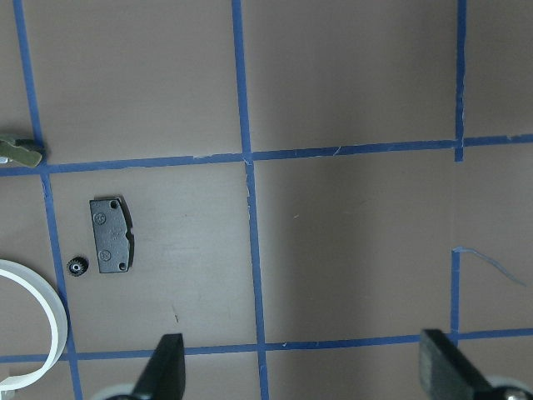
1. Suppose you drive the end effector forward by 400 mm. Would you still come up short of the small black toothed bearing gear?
nope
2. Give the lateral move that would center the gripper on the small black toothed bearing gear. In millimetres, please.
left by 241 mm
